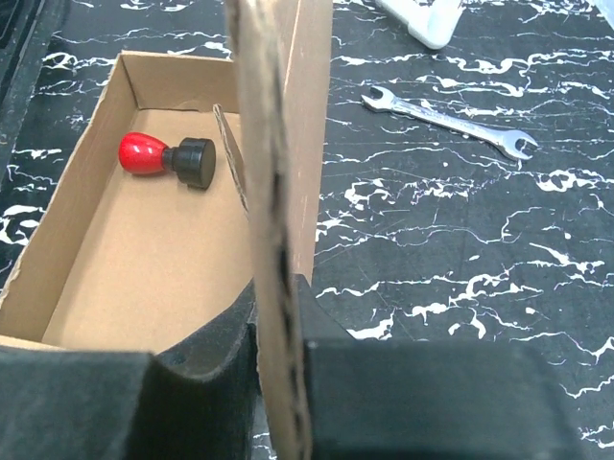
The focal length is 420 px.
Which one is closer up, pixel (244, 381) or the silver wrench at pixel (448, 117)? Pixel (244, 381).
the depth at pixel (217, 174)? Approximately 37.8 centimetres.
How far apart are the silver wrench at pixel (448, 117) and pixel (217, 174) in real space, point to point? Approximately 24.7 centimetres.
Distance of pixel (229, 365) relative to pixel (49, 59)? Approximately 51.9 centimetres.
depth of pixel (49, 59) Approximately 45.1 centimetres.
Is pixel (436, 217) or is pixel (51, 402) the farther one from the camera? Pixel (436, 217).
